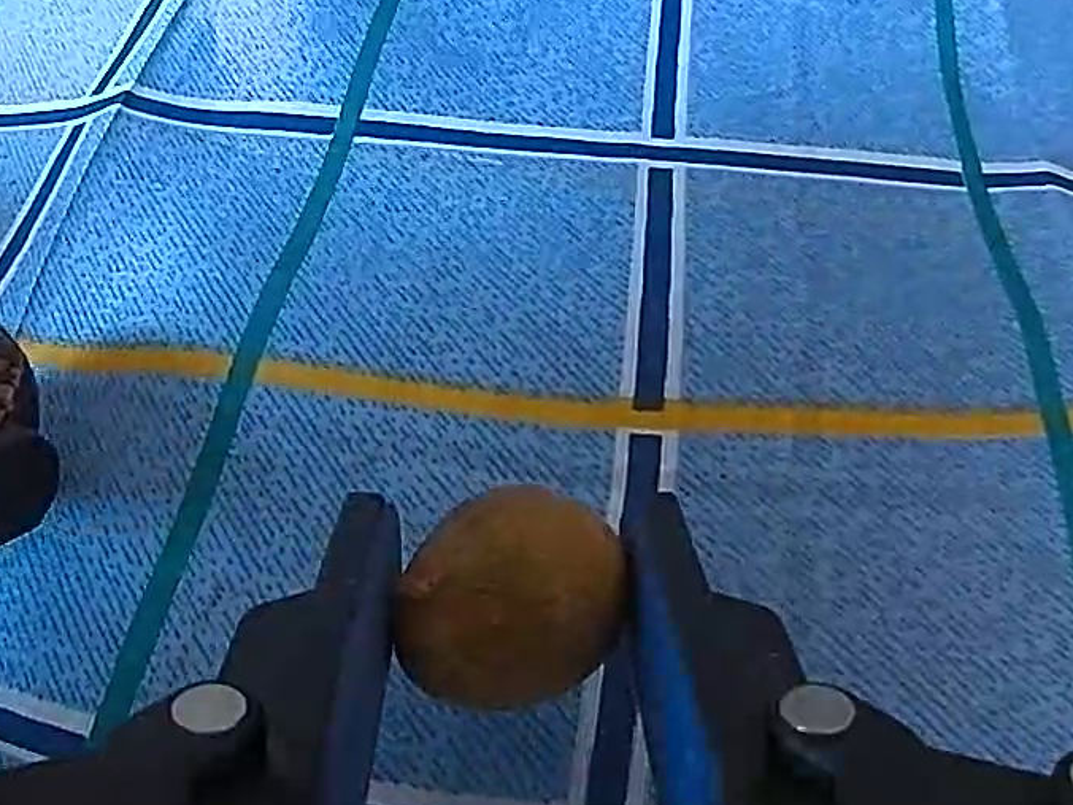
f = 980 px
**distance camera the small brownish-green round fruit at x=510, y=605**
around 10.4 centimetres

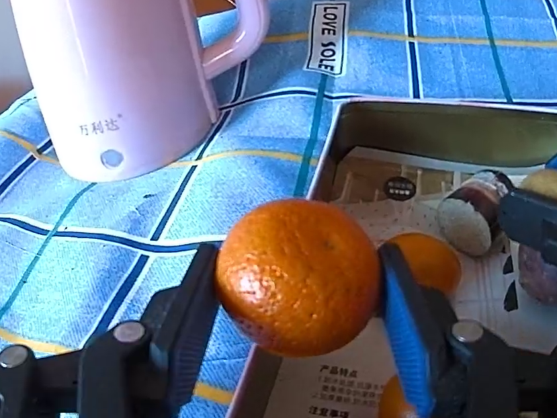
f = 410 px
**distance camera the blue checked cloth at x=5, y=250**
around 20.8 centimetres

